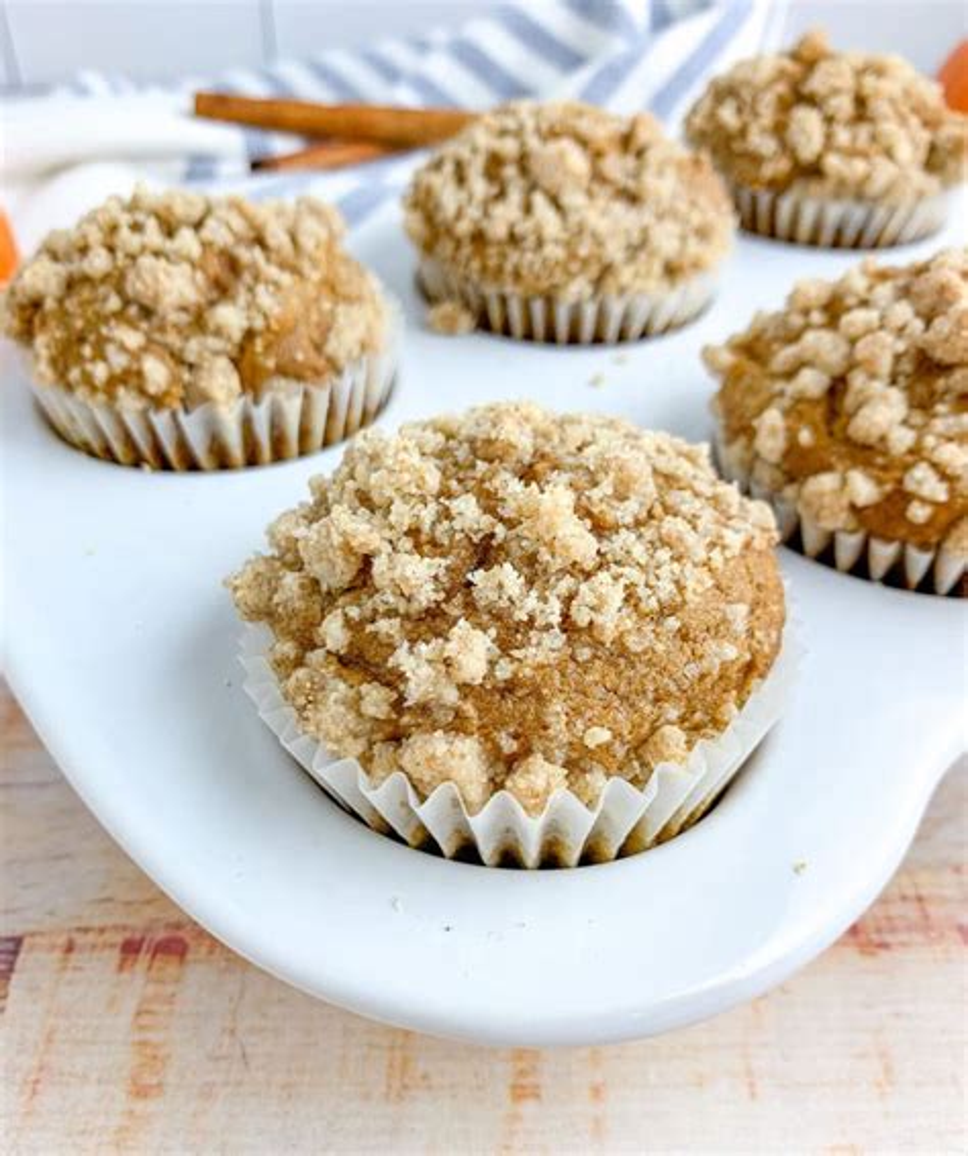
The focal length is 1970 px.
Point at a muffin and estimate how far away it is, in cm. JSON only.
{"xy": [519, 632], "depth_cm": 26.5}
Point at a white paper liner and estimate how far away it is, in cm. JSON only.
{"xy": [505, 813], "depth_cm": 25.9}
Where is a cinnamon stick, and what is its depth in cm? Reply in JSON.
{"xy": [335, 119], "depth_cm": 51.5}
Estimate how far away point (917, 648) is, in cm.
30.0
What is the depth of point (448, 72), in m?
0.551
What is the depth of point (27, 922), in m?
0.296
